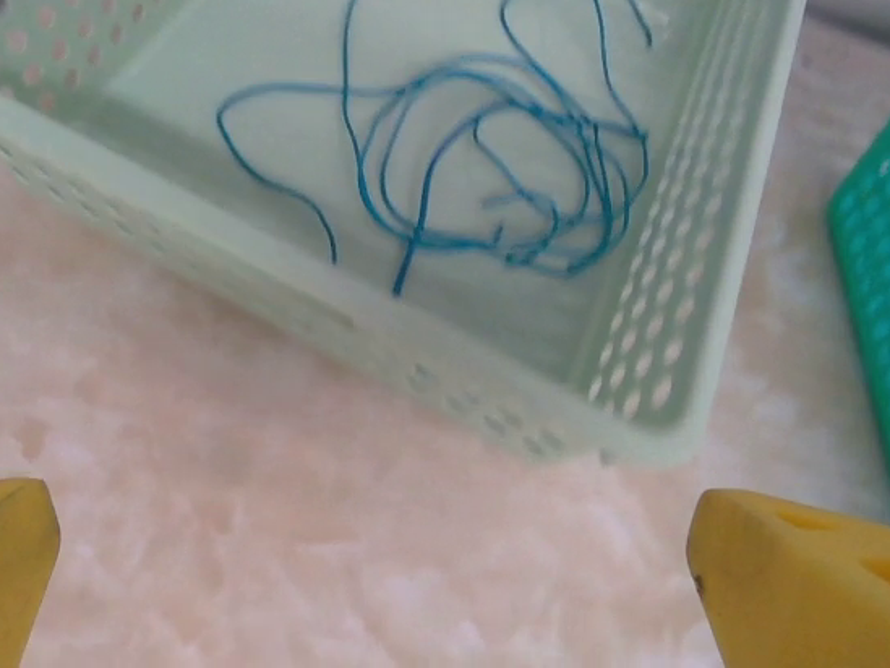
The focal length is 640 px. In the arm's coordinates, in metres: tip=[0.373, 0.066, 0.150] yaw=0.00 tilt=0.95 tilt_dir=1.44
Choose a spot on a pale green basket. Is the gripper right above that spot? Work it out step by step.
Pale green basket: at (93, 34)
Where the gripper would land: (297, 573)
Offset right in the picture ≈ -0.097 m
Offset up in the picture ≈ 0.194 m
Picture right, in the arm's axes = (cos(yaw), sin(yaw)) = (cos(0.00), sin(0.00)) = (1.000, 0.000)
Picture up, in the arm's axes = (-sin(yaw), cos(yaw)) = (0.000, 1.000)
Move = offset right × picture right + offset up × picture up = -0.097 × (1.000, 0.000) + 0.194 × (0.000, 1.000) = (-0.097, 0.194) m
New position = tip + move = (0.373, 0.066) + (-0.097, 0.194) = (0.276, 0.260) m
Distance to move = √((-0.097)² + 0.194²) = 0.217 m
Lined up (within 0.02 m)? 0.217 ≥ 0.02, so no
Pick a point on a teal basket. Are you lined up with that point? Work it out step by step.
Teal basket: at (863, 206)
Where the gripper would land: (297, 573)
Offset right in the picture ≈ 0.240 m
Offset up in the picture ≈ 0.151 m
Picture right, in the arm's axes = (cos(yaw), sin(yaw)) = (cos(0.00), sin(0.00)) = (1.000, 0.000)
Picture up, in the arm's axes = (-sin(yaw), cos(yaw)) = (0.000, 1.000)
Move = offset right × picture right + offset up × picture up = 0.240 × (1.000, 0.000) + 0.151 × (0.000, 1.000) = (0.240, 0.151) m
New position = tip + move = (0.373, 0.066) + (0.240, 0.151) = (0.613, 0.217) m
Distance to move = √(0.240² + 0.151²) = 0.284 m
Lined up (within 0.02 m)? 0.284 ≥ 0.02, so no
